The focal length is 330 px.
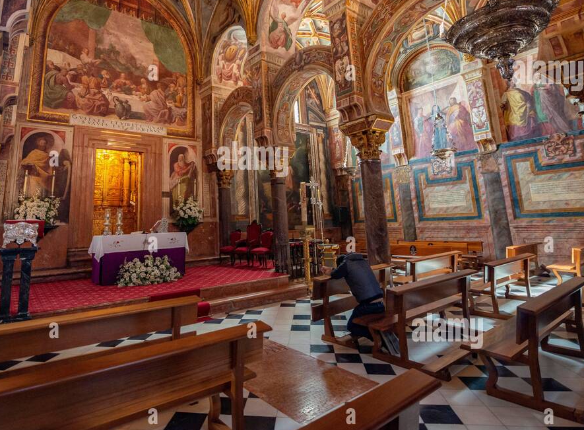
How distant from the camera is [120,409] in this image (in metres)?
2.00

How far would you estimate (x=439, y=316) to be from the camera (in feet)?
22.0

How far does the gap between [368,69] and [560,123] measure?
7281 millimetres

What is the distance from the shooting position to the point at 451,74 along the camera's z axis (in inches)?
526

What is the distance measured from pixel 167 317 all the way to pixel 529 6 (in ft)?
18.5

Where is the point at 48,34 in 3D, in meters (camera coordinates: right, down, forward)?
(-7.90, -5.85, 9.21)

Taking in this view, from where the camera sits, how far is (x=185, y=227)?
37.6ft

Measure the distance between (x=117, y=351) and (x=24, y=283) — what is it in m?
3.98

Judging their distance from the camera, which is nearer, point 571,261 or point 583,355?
point 583,355

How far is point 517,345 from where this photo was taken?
11.4 feet

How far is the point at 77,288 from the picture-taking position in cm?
748

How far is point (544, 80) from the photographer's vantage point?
1116 cm

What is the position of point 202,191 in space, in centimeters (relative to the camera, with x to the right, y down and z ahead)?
(-362, -97, 1256)

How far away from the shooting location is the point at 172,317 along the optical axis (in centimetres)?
359

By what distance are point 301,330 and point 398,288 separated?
2.21m

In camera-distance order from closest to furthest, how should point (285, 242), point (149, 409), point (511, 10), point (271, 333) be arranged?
point (149, 409)
point (511, 10)
point (271, 333)
point (285, 242)

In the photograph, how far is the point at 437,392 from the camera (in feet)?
12.4

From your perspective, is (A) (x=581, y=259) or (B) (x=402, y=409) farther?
(A) (x=581, y=259)

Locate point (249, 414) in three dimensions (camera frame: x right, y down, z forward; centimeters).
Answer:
(-44, 185, 318)

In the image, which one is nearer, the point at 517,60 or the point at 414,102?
the point at 517,60

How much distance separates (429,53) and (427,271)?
984cm

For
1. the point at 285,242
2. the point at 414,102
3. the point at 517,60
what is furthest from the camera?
the point at 414,102

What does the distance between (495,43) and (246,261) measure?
9.42 meters
